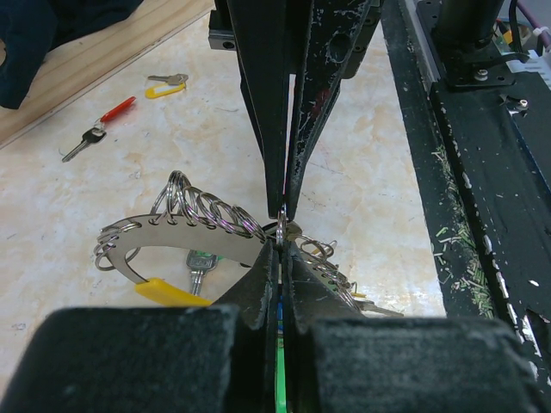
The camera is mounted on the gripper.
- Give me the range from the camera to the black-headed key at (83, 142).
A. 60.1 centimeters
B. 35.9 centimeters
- B
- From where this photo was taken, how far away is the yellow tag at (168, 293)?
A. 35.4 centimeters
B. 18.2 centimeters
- B
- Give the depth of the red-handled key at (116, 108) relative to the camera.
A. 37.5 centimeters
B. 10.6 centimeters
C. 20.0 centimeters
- A
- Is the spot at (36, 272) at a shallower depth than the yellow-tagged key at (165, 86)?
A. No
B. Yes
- B
